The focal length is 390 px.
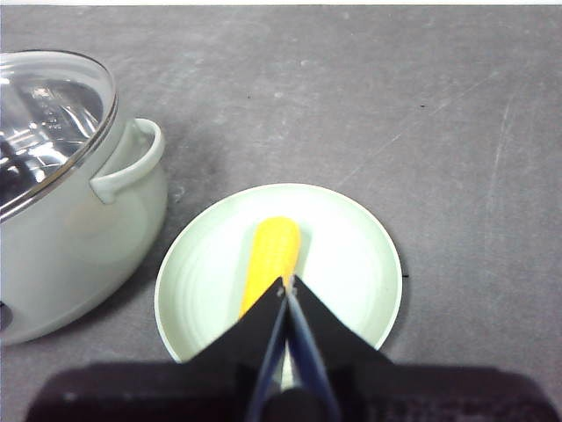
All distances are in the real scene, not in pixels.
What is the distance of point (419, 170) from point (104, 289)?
323mm

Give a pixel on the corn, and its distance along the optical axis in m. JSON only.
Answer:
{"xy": [273, 255], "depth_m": 0.319}

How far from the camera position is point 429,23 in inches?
24.77

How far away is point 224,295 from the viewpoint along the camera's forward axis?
1.120 feet

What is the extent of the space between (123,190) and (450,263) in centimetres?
27.6

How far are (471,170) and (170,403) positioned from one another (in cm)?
41.9

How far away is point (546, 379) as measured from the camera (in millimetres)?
277

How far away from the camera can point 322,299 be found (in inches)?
13.01

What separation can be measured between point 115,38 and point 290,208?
1.801 ft

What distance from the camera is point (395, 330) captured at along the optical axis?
0.312 meters

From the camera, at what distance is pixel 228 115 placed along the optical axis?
52.4 cm

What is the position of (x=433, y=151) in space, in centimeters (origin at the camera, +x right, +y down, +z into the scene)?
(16.0, -6.4, 43.7)

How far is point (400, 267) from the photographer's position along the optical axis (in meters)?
0.315

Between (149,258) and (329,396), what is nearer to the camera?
(329,396)

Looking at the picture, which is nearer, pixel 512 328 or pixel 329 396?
pixel 329 396

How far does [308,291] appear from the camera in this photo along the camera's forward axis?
0.115m

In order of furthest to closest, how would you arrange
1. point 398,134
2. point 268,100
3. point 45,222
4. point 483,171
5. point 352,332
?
point 268,100 → point 398,134 → point 483,171 → point 45,222 → point 352,332

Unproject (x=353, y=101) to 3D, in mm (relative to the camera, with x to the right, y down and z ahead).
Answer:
(85, -141, 515)
